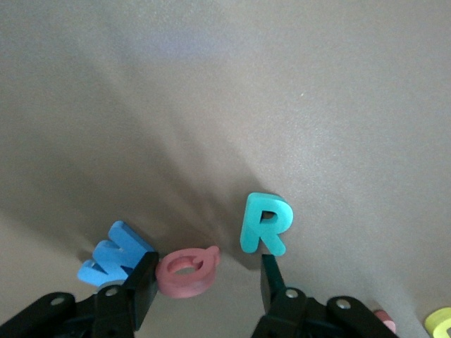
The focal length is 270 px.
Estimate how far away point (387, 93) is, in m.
0.138
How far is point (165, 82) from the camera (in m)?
0.133
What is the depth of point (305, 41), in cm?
13.0
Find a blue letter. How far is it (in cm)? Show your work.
Location: (257, 228)
Endpoints: (264, 242), (272, 194)
Size in pixels = √((272 − 264)² + (242 − 194)²) = 49 px
Actual size ≈ 2.8 cm
Depth = focal length × actual size ÷ size in pixels = 270 × 2.8 ÷ 49 = 15.4 cm
